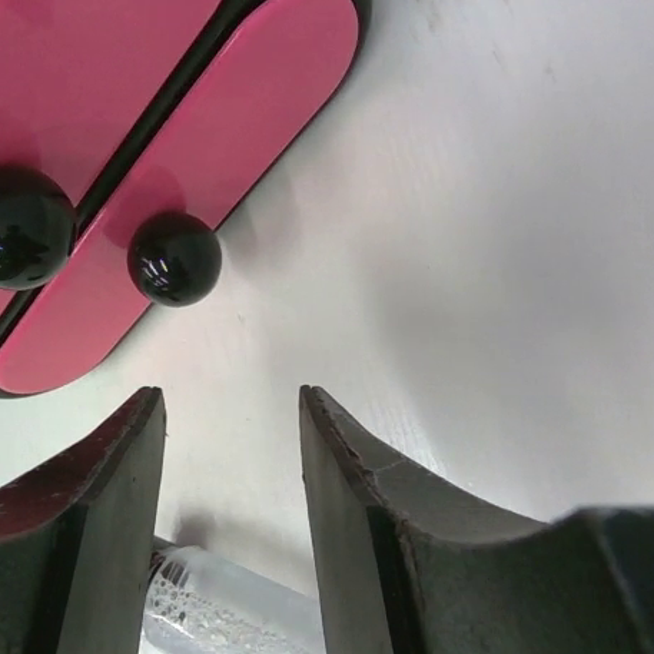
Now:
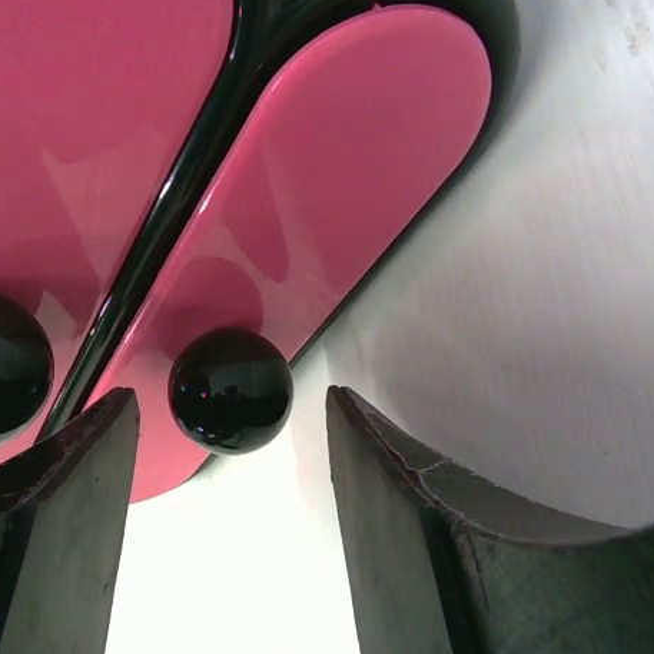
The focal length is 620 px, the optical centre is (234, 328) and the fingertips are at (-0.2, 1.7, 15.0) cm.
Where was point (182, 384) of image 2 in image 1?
[142, 251]
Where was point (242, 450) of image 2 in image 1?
[183, 302]
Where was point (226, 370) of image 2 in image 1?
[177, 241]
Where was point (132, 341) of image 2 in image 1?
[102, 220]
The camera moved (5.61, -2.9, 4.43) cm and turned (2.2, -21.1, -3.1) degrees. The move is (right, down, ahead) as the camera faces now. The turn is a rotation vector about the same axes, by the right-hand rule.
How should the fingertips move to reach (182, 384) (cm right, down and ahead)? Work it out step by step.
In image 1: (142, 251)
Lens distortion: small
With the camera's turn undone = (142, 251) rotated by (-2.2, 21.1, 3.1) degrees = (377, 276)
Shift in x = 377 − 182 = 195 px
Pixels from centre = 377 − 234 = 143 px
Depth = (focal length × move right − pixels from centre × move ahead) / shift = (620 × 5.61 − 143 × 4.43) / 195 = (3478.2 − 633.49) / 195 = 2844.71 / 195 = 14.6 cm
Right of the camera = (x − centre x) × depth / focal length = (182 − 234) × 14.6 / 620 = -1.2 cm
Down from the camera = (y − centre y) × depth / focal length = (384 − 328) × 14.6 / 620 = 1.3 cm
Offset = (right, down, depth) − fingertips = (-1.2, 1.3, 14.6) − (-0.2, 1.7, 15.0) = (-1.0, -0.4, -0.4) cm
Between the fingers? yes
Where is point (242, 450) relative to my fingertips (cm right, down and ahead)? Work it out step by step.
In image 1: (183, 302)
Lens distortion: small
With the camera's turn undone = (183, 302) rotated by (-2.2, 21.1, 3.1) degrees = (417, 329)
Shift in x = 417 − 242 = 175 px
Pixels from centre = 417 − 234 = 183 px
Depth = (focal length × move right − pixels from centre × move ahead) / shift = (620 × 5.61 − 183 × 4.43) / 175 = (3478.2 − 810.69) / 175 = 2667.51 / 175 = 15.2 cm
Right of the camera = (x − centre x) × depth / focal length = (242 − 234) × 15.2 / 620 = 0.2 cm
Down from the camera = (y − centre y) × depth / focal length = (450 − 328) × 15.2 / 620 = 3.0 cm
Offset = (right, down, depth) − fingertips = (0.2, 3.0, 15.2) − (-0.2, 1.7, 15.0) = (0.4, 1.3, 0.2) cm
Between the fingers? maybe
